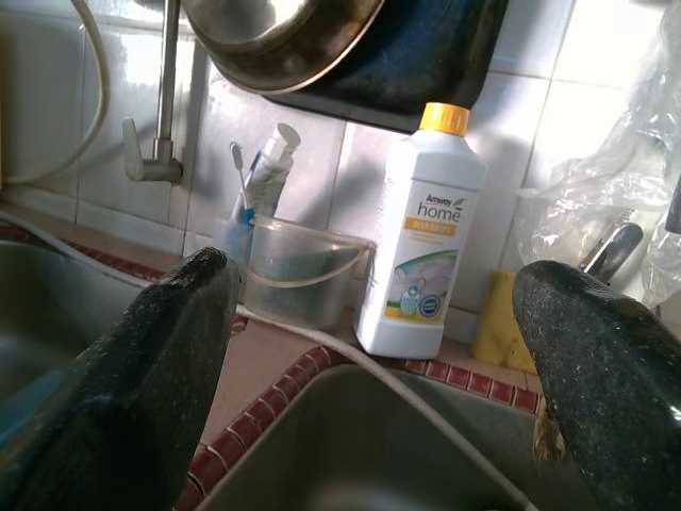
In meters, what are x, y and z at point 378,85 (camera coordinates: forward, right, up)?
(0.397, 0.034, 0.151)

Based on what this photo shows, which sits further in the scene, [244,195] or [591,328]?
[244,195]

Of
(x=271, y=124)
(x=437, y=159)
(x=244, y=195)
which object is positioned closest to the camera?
(x=437, y=159)

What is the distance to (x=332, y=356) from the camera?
377mm

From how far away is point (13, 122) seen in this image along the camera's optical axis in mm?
614

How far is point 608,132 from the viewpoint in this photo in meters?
0.380

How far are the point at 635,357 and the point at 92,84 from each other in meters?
0.663

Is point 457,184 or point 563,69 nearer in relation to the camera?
point 457,184

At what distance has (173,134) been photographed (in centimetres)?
52.6

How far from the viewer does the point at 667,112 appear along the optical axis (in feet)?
0.944

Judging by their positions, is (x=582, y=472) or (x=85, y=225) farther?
(x=85, y=225)

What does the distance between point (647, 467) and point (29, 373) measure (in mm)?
614

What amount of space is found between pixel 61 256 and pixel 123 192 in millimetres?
116

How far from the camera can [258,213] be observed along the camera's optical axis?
44.4 cm

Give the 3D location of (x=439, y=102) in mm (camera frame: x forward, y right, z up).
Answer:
(387, 89, 132)

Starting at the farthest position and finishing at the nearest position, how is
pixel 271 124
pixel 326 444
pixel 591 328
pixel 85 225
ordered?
pixel 85 225 → pixel 271 124 → pixel 326 444 → pixel 591 328

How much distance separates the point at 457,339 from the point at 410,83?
25.7 centimetres

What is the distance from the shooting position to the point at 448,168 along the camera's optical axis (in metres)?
0.343

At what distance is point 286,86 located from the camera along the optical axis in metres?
0.425

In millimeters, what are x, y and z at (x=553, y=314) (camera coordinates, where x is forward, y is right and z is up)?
(86, 43, -13)

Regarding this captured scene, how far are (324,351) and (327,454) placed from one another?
3.75 inches

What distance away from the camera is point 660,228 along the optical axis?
0.293 m

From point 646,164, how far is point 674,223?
0.280 feet
